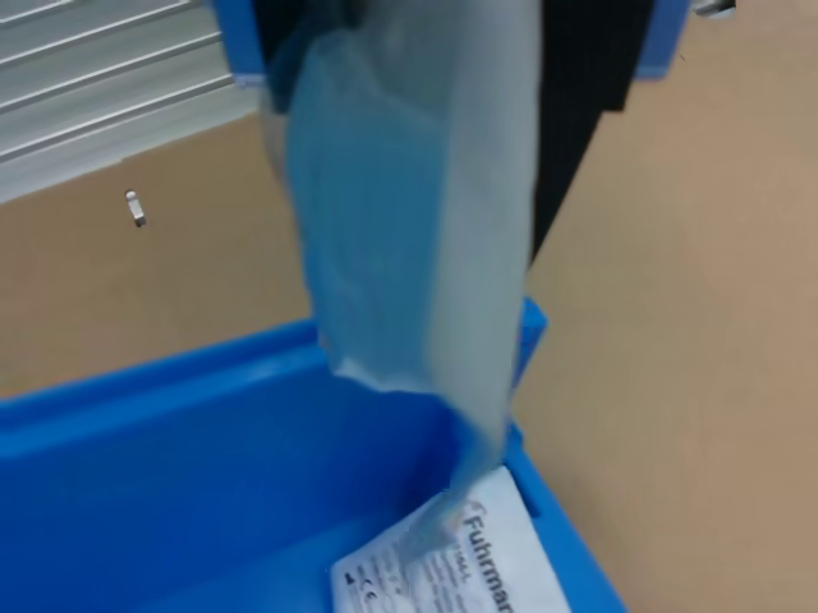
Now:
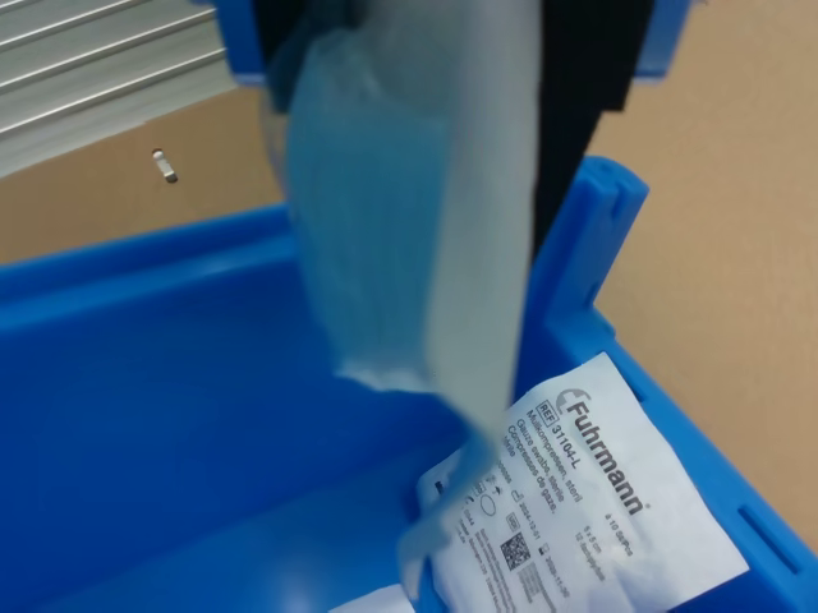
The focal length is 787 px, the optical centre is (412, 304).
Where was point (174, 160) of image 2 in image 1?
[145, 202]
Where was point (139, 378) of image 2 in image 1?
[36, 508]
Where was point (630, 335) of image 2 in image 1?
[563, 416]
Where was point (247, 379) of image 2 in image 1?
[147, 497]
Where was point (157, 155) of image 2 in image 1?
[130, 195]
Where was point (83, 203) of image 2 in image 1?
[55, 245]
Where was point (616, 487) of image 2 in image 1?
[499, 606]
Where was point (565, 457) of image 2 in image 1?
[457, 570]
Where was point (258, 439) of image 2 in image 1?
[170, 535]
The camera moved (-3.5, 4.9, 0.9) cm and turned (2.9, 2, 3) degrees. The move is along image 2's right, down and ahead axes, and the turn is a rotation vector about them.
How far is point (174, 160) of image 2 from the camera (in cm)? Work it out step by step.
Match in image 1: (145, 202)
Lens distortion: small
Without the rotation = (145, 202) rotated by (-2.9, -2, -3) degrees = (111, 256)
Parallax in y = 256 - 160 = 96 px
Pixels from centre = 256 - 304 = -48 px
Depth = (focal length * move down - pixels from centre * move ahead) / parallax = (787 * 4.9 - (-48) * 0.9) / 96 = (3856.3 - (-43.2)) / 96 = 3899.5 / 96 = 40.6 cm
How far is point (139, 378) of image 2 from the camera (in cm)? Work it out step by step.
Match in image 1: (36, 508)
Lens distortion: small
Without the rotation = (36, 508) rotated by (-2.9, -2, -3) degrees = (8, 576)
Parallax in y = 576 - 378 = 198 px
Pixels from centre = 576 - 304 = 272 px
Depth = (focal length * move down - pixels from centre * move ahead) / parallax = (787 * 4.9 - 272 * 0.9) / 198 = (3856.3 - 244.8) / 198 = 3611.5 / 198 = 18.2 cm
